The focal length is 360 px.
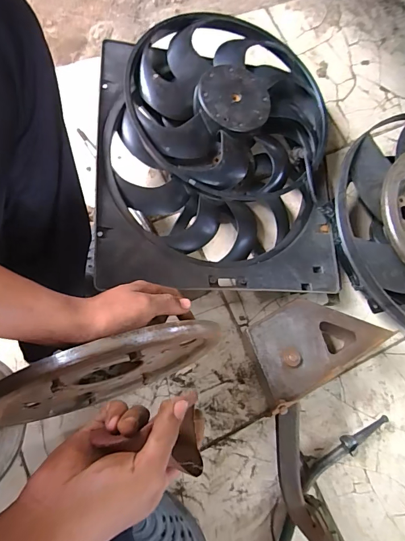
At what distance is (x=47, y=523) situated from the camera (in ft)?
0.787

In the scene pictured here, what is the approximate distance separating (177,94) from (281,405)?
0.533 meters

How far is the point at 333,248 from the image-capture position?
651mm

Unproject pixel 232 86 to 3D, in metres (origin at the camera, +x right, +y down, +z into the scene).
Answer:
(0.053, -0.318, 0.629)

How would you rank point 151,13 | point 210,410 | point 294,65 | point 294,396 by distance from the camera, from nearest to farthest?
1. point 294,396
2. point 210,410
3. point 294,65
4. point 151,13

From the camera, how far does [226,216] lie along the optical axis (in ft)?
2.251

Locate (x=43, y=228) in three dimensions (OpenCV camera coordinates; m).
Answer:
(-0.181, -0.048, 0.412)

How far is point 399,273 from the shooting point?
59.5 cm

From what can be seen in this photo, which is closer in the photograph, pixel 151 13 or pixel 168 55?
pixel 168 55

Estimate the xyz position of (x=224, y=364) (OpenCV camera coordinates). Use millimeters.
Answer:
(39, 164, 636)

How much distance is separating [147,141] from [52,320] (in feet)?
1.243

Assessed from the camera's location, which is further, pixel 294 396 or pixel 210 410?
pixel 210 410

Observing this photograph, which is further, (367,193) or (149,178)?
(149,178)

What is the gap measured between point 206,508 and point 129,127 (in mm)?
636

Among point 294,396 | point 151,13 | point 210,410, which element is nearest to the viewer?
point 294,396

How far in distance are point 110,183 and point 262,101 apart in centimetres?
30.0

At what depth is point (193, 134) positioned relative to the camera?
617 mm

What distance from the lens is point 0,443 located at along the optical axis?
516 millimetres

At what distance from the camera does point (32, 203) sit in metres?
0.388

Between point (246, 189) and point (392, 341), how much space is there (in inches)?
14.91

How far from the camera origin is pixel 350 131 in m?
0.764

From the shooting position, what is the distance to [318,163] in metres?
0.655

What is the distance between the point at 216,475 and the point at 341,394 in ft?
0.831
